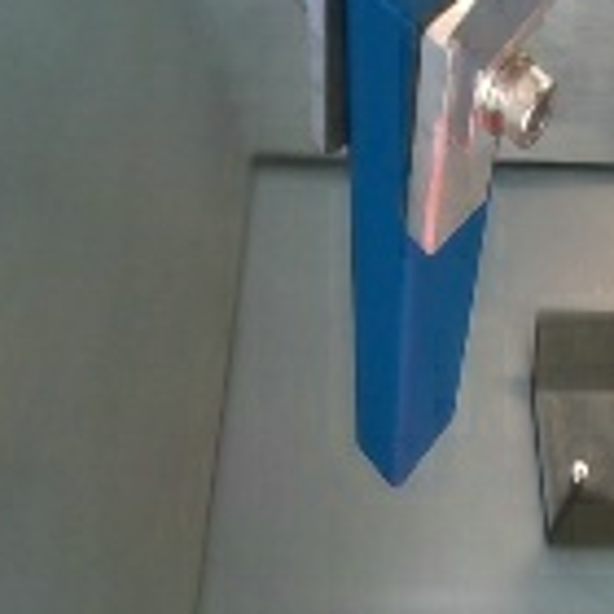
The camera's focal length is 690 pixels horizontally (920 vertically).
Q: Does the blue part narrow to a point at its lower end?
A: Yes, its lower end tapers to a point.
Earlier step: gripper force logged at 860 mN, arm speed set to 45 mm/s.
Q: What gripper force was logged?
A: 860 mN
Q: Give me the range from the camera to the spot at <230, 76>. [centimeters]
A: 53.0
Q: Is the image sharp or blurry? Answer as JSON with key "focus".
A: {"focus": "blurry"}
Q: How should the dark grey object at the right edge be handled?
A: Bring it fully into view first, then grip it gently by opposite sides.
